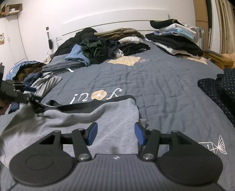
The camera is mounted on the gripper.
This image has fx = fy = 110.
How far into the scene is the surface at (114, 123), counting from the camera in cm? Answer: Approx. 25.0 cm
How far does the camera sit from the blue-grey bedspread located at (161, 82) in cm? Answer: Approx. 40.3 cm
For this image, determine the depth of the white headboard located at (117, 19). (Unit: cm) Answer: Approx. 129.7 cm
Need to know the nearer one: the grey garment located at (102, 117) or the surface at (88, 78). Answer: The grey garment located at (102, 117)
